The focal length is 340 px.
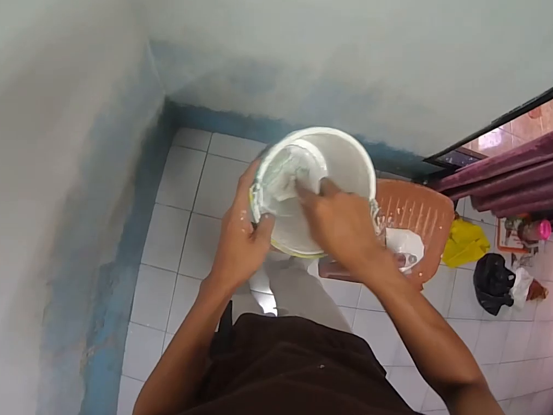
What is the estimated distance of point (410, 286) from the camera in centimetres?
39.5

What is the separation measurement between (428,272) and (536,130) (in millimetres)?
1700

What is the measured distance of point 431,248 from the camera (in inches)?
48.27

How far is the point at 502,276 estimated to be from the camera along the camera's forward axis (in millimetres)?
1566

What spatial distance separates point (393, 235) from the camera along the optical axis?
1209mm

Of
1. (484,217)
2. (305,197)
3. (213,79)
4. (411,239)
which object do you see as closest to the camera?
(305,197)

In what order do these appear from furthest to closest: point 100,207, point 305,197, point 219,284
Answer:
1. point 100,207
2. point 305,197
3. point 219,284

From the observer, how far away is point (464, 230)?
1.516m

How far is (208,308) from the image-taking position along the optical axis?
0.398 meters

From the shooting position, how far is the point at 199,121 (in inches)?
57.82

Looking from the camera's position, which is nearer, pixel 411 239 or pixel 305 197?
pixel 305 197

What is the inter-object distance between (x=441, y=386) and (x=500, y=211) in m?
1.587

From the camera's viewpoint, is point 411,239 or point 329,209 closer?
point 329,209

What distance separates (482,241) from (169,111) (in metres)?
1.613

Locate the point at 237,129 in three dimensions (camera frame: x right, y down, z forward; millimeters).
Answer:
(-179, -353, 1500)

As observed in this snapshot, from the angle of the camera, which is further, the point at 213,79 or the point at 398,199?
the point at 398,199

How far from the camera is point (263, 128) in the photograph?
1.468 metres

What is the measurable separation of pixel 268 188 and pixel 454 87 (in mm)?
662

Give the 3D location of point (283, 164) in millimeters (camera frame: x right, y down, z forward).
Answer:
(11, -68, 523)

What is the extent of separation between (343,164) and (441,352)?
0.314m

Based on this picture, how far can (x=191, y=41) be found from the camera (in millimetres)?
851

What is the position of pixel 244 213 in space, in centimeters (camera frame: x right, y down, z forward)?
(-4.0, 0.8, 41.7)

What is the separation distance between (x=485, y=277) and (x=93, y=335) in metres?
1.855
